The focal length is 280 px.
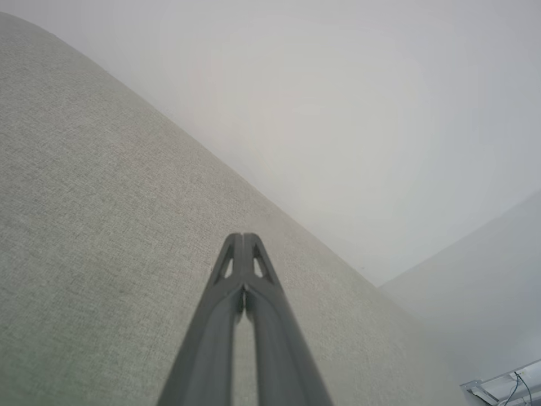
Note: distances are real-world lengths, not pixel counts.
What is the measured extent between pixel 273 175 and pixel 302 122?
137 millimetres

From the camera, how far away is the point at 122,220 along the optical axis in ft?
0.714

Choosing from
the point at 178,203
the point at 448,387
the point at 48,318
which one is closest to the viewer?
the point at 48,318

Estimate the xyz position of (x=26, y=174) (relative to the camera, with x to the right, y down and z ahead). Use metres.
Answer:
(-0.180, -0.022, 0.185)

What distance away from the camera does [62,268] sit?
0.162 m

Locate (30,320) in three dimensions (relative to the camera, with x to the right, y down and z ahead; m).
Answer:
(-0.133, 0.065, 0.134)

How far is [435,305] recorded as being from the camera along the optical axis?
3.088 ft

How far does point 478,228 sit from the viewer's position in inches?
30.16

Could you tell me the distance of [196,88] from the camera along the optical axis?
55.7 cm

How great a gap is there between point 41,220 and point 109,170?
8.6 cm

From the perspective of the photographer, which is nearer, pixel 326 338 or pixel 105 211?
pixel 105 211

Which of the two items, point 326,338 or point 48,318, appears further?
point 326,338

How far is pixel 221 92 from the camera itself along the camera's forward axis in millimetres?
564

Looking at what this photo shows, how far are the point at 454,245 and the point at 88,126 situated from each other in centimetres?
90.3

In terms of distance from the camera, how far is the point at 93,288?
6.62 inches

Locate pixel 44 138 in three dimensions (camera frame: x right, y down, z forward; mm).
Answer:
(-193, -55, 217)

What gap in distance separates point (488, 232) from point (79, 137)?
94.9 centimetres

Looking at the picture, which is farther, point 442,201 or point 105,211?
point 442,201

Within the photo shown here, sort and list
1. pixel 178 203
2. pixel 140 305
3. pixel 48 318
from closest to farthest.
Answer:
pixel 48 318 < pixel 140 305 < pixel 178 203

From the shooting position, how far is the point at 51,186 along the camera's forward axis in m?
0.192

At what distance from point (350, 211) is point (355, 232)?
0.250 feet

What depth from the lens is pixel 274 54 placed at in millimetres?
531

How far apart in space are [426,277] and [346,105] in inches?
23.97
